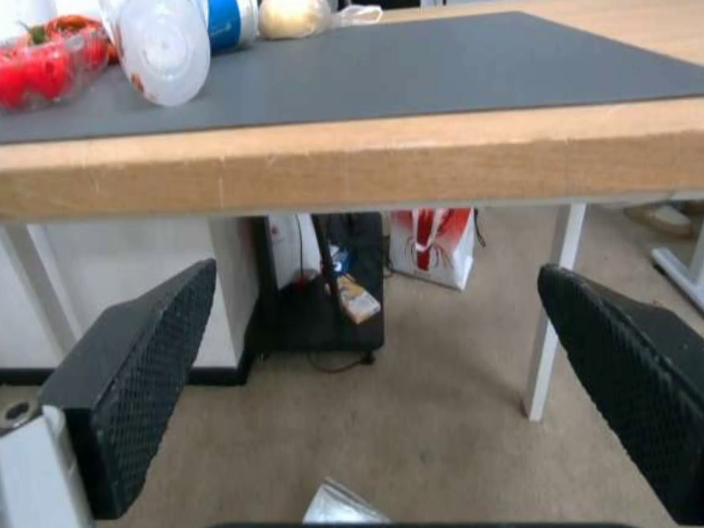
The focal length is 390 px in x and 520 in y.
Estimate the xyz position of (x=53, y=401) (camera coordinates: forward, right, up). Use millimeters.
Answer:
(63, -49, -17)

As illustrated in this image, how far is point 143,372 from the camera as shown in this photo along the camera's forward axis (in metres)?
0.07

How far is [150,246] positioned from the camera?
98.0 centimetres

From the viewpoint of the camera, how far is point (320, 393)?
3.616ft

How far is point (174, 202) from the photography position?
184 mm

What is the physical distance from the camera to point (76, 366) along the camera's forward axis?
2.75 inches

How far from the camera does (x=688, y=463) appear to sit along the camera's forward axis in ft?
0.24

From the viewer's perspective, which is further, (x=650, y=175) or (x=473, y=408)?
(x=473, y=408)

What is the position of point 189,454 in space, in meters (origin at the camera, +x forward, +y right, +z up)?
(0.981, -0.413, -0.362)

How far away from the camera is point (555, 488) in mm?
868

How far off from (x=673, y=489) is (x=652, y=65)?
222 mm

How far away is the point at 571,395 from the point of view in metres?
1.05

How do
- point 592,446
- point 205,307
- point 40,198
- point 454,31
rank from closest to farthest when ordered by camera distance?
1. point 205,307
2. point 40,198
3. point 454,31
4. point 592,446

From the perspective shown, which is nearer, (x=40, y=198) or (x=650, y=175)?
(x=650, y=175)

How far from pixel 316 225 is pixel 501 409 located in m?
0.61

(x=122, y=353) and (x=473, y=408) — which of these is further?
(x=473, y=408)

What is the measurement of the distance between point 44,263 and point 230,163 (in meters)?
1.13

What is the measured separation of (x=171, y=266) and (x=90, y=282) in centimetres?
24.3

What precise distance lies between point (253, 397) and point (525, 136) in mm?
1058

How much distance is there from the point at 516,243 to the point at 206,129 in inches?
63.25

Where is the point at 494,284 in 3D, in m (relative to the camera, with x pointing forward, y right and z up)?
(1.430, 0.516, -0.056)

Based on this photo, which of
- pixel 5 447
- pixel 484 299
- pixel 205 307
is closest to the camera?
pixel 5 447

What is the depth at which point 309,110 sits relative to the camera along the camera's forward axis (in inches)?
8.33
